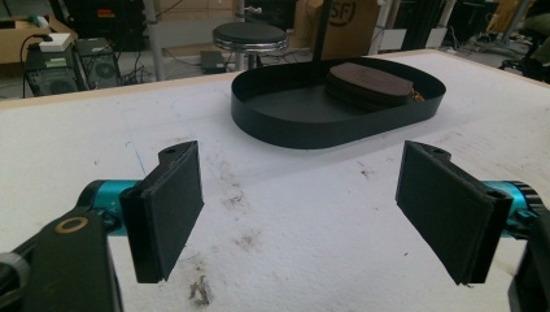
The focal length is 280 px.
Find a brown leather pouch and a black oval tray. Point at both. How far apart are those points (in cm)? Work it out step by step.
Brown leather pouch: pixel (363, 86), depth ≈ 34.6 cm
Black oval tray: pixel (286, 111), depth ≈ 33.8 cm
Difference across the image ≈ 10.1 cm
Depth difference = 34.6 - 33.8 = 0.8 cm
Total distance = √(difference across the image² + depth difference²) = √(10.1² + 0.8²) = 10.1 cm
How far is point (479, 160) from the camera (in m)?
0.287
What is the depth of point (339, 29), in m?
2.481
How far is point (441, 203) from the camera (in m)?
0.082
